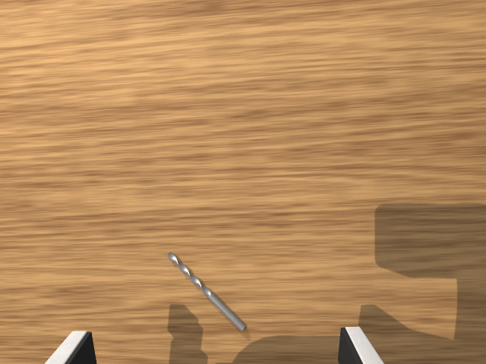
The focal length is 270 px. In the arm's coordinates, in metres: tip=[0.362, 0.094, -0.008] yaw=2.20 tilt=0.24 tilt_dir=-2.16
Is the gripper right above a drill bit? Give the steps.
Drill bit: pixel (208, 293)
Going straight down, the gripper lands at: (231, 295)
Offset right in the picture ≈ -0.013 m
Offset up in the picture ≈ 0.002 m
Picture right, in the arm's axes = (cos(yaw), sin(yaw)) = (cos(2.20), sin(2.20)) = (-0.589, 0.808)
Picture up, in the arm's axes = (-sin(yaw), cos(yaw)) = (-0.808, -0.589)
Move = offset right × picture right + offset up × picture up = -0.013 × (-0.589, 0.808) + 0.002 × (-0.808, -0.589) = (0.006, -0.012) m
Target = tip + move = (0.362, 0.094) + (0.006, -0.012) = (0.368, 0.082) m
Distance to move = √(0.006² + (-0.012)²) = 0.013 m
Lined up (within 0.02 m)? 0.013 < 0.02, so yes
